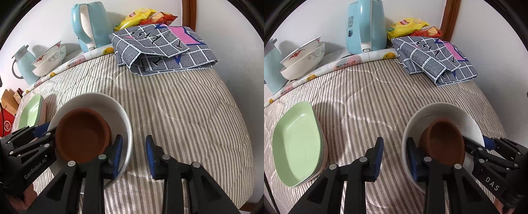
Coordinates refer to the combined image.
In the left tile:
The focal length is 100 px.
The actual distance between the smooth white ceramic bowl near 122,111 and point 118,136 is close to 1.1 inches.
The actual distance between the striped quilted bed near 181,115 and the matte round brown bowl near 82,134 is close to 6.0 inches.
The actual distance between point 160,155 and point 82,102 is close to 4.6 inches.
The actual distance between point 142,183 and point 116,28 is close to 18.0 inches.
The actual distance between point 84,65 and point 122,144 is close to 11.7 inches.
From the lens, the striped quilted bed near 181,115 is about 6.2 inches away.
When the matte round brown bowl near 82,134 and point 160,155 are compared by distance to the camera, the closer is point 160,155.
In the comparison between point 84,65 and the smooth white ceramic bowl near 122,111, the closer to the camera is the smooth white ceramic bowl near 122,111.
